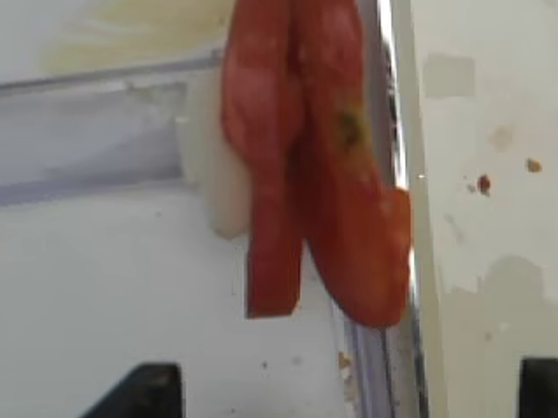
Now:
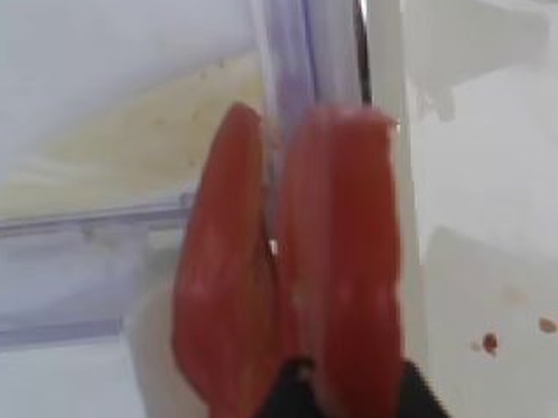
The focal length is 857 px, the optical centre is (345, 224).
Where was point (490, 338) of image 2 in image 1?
[484, 179]
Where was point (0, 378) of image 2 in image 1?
[48, 231]
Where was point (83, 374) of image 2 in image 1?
[122, 226]
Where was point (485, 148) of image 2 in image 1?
out of view
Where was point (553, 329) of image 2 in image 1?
[538, 169]
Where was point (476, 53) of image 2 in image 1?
out of view
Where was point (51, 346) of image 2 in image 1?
[94, 198]
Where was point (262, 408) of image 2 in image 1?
on the gripper
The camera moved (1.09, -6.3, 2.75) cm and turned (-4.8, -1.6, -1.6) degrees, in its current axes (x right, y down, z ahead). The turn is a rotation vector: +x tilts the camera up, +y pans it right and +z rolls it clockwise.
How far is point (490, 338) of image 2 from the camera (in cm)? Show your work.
Same point in image 1: (484, 179)
Lens distortion: small
With the camera's turn undone = (484, 179) rotated by (4.8, 1.6, 1.6) degrees = (512, 110)
Shift in y = 110 - 338 = -228 px
Pixels from centre = 110 - 224 = -114 px
Depth = (focal length × move down - pixels from centre × move ahead) / shift = (857 × (-6.3) - (-114) × 2.75) / (-228) = (-5399.1 - (-313.5)) / (-228) = -5085.6 / (-228) = 22.3 cm
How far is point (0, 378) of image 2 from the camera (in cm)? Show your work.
Same point in image 1: (48, 231)
Lens distortion: small
With the camera's turn undone = (48, 231) rotated by (4.8, 1.6, 1.6) degrees = (75, 151)
Shift in y = 151 - 378 = -227 px
Pixels from centre = 151 - 224 = -73 px
Depth = (focal length × move down - pixels from centre × move ahead) / shift = (857 × (-6.3) - (-73) × 2.75) / (-227) = (-5399.1 - (-200.75)) / (-227) = -5198.35 / (-227) = 22.9 cm
